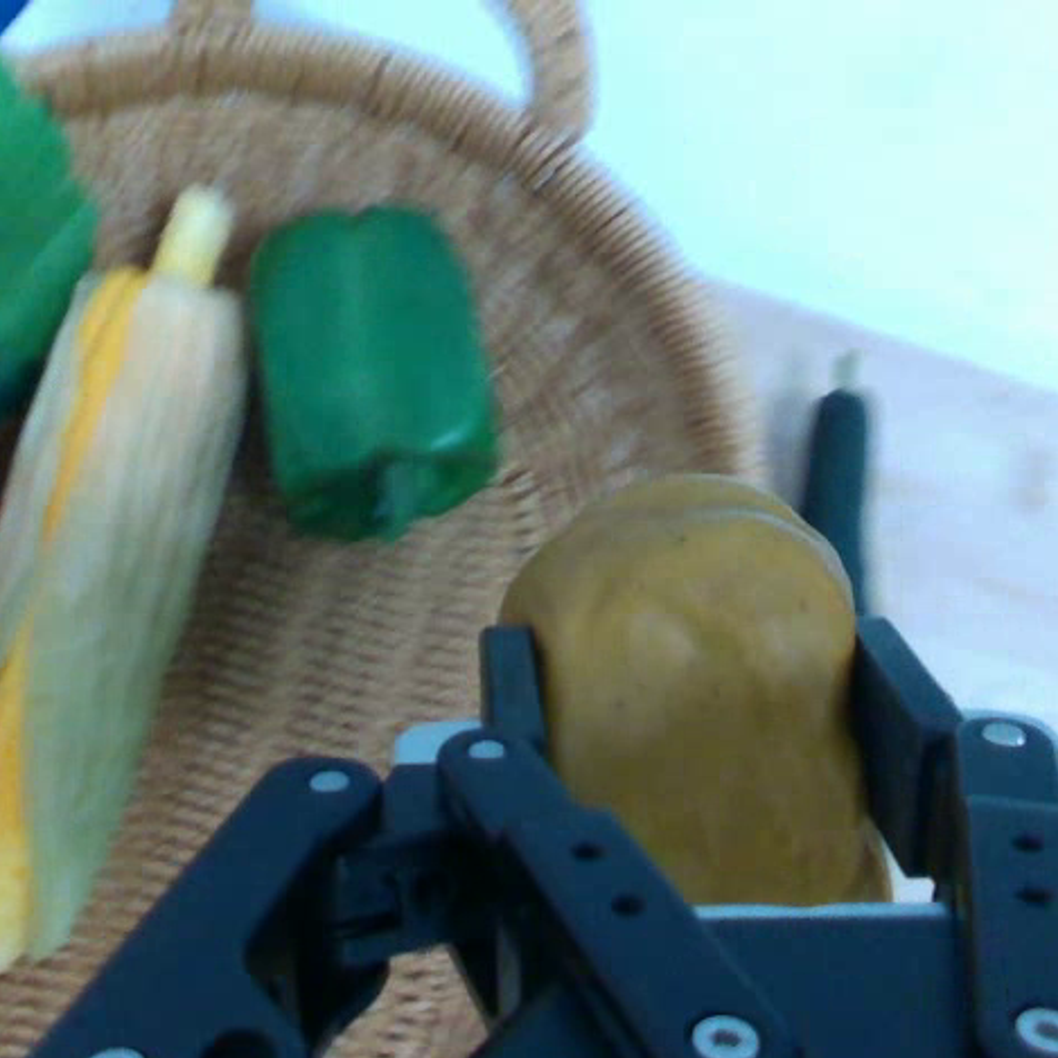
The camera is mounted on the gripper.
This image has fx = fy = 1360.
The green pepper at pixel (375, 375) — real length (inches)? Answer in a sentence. The longest side of the green pepper at pixel (375, 375) is approximately 3.5 inches.
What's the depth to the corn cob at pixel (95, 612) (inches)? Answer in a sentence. The corn cob at pixel (95, 612) sits 13.6 inches from the camera.
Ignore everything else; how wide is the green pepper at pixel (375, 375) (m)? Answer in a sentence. The true width of the green pepper at pixel (375, 375) is 0.061 meters.
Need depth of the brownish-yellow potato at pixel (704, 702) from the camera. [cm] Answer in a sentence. The camera is separated from the brownish-yellow potato at pixel (704, 702) by 17.2 centimeters.
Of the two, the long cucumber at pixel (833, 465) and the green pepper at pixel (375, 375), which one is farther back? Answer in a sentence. Between the long cucumber at pixel (833, 465) and the green pepper at pixel (375, 375), the one lying at greater depth is the long cucumber.
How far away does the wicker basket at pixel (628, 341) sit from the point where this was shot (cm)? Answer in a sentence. The distance between the lens and the wicker basket at pixel (628, 341) is 38.6 centimeters.
